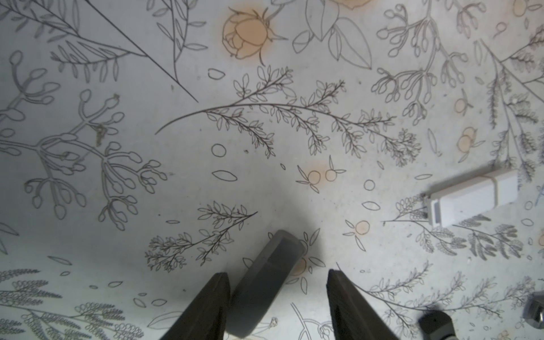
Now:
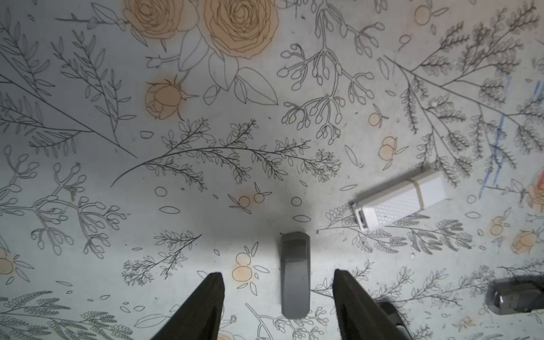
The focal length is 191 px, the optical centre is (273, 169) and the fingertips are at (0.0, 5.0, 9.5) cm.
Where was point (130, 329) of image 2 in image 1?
[141, 330]
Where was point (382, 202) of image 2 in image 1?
[461, 195]
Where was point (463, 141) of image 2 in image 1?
[532, 144]
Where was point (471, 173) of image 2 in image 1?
[532, 179]
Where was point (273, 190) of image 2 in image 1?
[347, 168]
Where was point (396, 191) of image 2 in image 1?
[474, 185]
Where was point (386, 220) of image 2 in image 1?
[461, 217]
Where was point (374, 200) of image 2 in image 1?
[453, 193]
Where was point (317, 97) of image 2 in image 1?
[411, 70]
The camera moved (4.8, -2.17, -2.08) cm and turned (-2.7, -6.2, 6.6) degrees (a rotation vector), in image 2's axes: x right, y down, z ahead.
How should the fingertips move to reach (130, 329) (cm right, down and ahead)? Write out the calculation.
Match in image 1: (141, 330)
Lens distortion: small
Corrected for the turn = (141, 330) rotated by (2.7, 6.2, -6.6) degrees = (190, 318)
Parallax in x = 190 − 130 = 60 px
Pixels from centre = 190 − 273 = -83 px
Depth = (focal length × move right − pixels from centre × move ahead) ÷ parallax = (191 × 4.8 − (-83) × (-2.08)) ÷ 60 = (916.8 − 172.64) ÷ 60 = 744.16 ÷ 60 = 12.4 cm
Right of the camera ≈ -9.3 cm
Down from the camera ≈ 9.7 cm
Offset = (right, down, depth) − fingertips = (-9.3, 9.7, 12.4) − (0.0, 5.0, 9.5) = (-9.3, 4.7, 2.9) cm
Would closing now pinch that exact spot? no
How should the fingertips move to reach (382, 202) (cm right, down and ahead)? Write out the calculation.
Match in image 1: (461, 195)
Lens distortion: small
Corrected for the turn = (461, 195) rotated by (2.7, 6.2, -6.6) degrees = (508, 163)
Parallax in x = 508 − 382 = 126 px
Pixels from centre = 508 − 273 = 235 px
Depth = (focal length × move right − pixels from centre × move ahead) ÷ parallax = (191 × 4.8 − 235 × (-2.08)) ÷ 126 = (916.8 − (-488.8)) ÷ 126 = 1405.6 ÷ 126 = 11.2 cm
Right of the camera = (x − centre x) × depth ÷ focal length = (382 − 273) × 11.2 ÷ 191 = 6.4 cm
Down from the camera = (y − centre y) × depth ÷ focal length = (202 − 169) × 11.2 ÷ 191 = 1.9 cm
Offset = (right, down, depth) − fingertips = (6.4, 1.9, 11.2) − (0.0, 5.0, 9.5) = (6.4, -3.1, 1.7) cm
Would closing now pinch that exact spot? no
